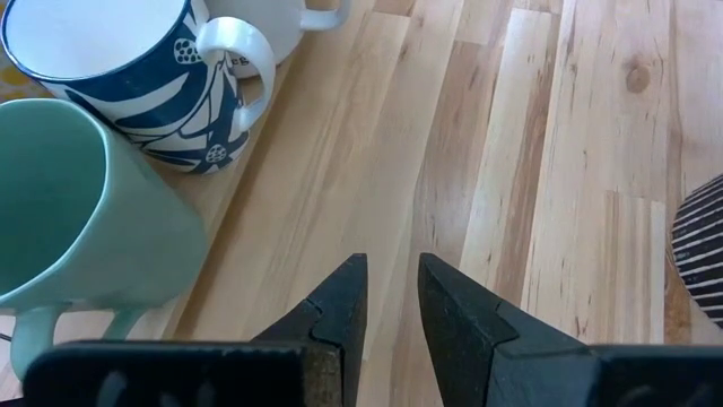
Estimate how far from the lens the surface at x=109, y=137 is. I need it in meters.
I'd estimate 0.147 m.
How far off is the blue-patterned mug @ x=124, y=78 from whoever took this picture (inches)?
It's about 5.9 in away.
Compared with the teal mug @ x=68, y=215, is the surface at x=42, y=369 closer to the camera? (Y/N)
Y
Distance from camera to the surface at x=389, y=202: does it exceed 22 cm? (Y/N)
Y
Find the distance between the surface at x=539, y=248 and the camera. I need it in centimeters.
The depth is 25.6 cm.
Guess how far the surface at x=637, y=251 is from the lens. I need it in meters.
Looks like 0.250 m.
